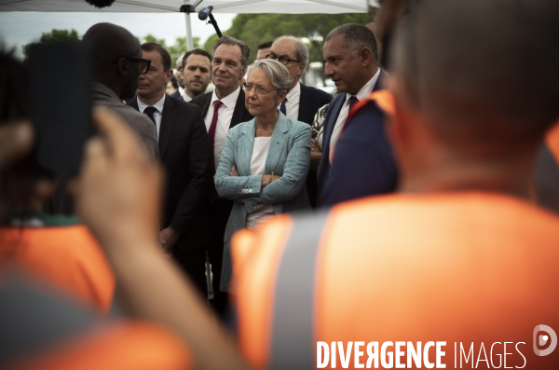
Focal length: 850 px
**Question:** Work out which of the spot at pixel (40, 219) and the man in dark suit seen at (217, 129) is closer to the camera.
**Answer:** the spot at pixel (40, 219)

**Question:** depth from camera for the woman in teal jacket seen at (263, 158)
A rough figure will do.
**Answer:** 333 centimeters

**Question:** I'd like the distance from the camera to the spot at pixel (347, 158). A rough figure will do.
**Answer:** 212 centimeters

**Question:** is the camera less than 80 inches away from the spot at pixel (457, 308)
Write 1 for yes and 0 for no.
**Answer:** 1

